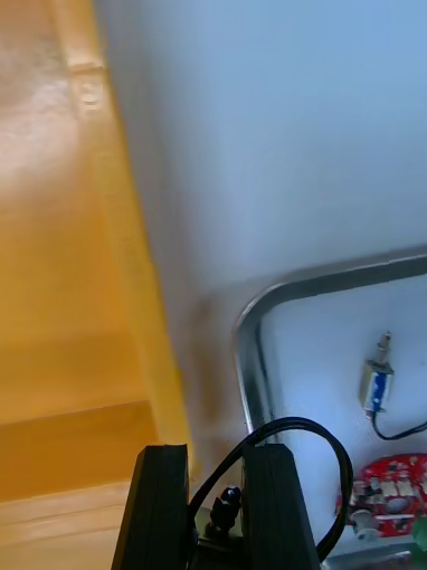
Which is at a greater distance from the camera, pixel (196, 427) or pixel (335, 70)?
pixel (196, 427)
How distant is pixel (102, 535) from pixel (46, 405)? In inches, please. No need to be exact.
4
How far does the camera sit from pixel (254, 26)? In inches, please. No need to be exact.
9
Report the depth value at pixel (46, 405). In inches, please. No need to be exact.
12
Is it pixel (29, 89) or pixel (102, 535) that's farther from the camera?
pixel (102, 535)
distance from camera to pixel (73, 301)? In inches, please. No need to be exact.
11
